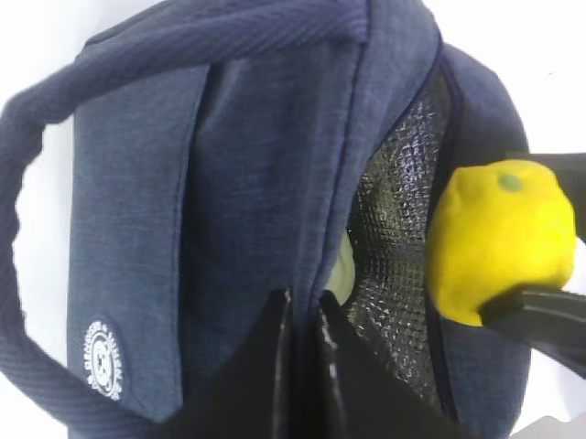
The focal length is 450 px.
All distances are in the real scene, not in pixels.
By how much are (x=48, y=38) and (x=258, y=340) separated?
271 mm

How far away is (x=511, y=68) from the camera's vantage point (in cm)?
56.1

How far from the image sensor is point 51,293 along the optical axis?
272mm

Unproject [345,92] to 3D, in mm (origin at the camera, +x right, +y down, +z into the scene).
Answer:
(13, -28, 112)

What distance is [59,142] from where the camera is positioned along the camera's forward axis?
0.917 ft

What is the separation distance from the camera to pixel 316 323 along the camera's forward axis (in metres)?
0.102

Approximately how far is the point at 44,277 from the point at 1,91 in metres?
0.111

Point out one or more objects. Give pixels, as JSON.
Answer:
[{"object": "lemon", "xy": [500, 239]}]

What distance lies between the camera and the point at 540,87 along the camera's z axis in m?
0.595

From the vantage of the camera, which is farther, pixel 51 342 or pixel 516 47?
pixel 516 47

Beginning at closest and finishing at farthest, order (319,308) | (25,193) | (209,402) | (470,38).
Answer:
(209,402) < (319,308) < (25,193) < (470,38)

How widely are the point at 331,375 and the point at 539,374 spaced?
59.9 centimetres

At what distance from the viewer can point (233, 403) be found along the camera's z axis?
0.229 ft

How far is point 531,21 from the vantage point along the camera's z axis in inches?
23.39

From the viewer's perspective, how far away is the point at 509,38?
0.563m

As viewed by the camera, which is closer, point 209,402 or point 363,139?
point 209,402

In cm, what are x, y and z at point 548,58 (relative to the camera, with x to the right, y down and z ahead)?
(34.4, -19.8, 61.2)
